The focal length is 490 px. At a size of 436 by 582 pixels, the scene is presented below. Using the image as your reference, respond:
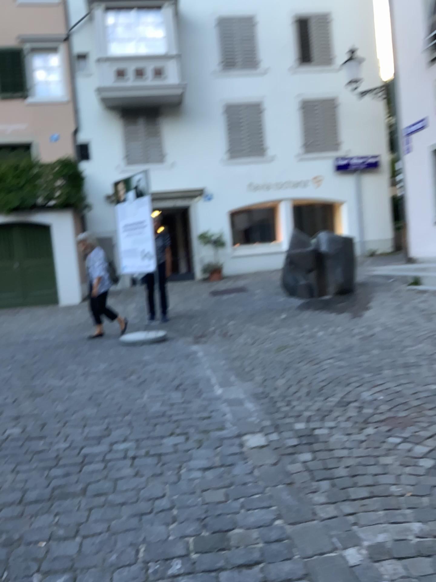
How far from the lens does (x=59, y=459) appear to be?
2914 millimetres

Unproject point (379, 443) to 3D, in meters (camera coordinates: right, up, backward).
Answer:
(0.91, -0.89, -2.74)

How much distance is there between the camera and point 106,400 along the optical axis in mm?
3889

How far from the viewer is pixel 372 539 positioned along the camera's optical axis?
1941mm

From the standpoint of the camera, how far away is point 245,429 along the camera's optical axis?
3.14m

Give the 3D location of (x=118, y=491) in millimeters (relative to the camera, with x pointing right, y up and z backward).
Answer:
(-505, -1054, -2492)

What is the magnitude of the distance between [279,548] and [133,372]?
2.84 meters

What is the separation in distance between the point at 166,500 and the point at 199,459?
0.44 m

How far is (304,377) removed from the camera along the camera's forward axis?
160 inches

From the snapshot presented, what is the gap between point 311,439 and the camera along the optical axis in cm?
290

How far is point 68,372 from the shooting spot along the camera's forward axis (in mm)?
4738

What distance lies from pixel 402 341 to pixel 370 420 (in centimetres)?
194

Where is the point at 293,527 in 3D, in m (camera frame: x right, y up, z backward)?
(0.32, -1.03, -2.07)

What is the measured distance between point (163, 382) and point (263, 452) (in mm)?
1654

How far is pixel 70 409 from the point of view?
12.3 feet

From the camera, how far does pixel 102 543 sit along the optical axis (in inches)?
81.8
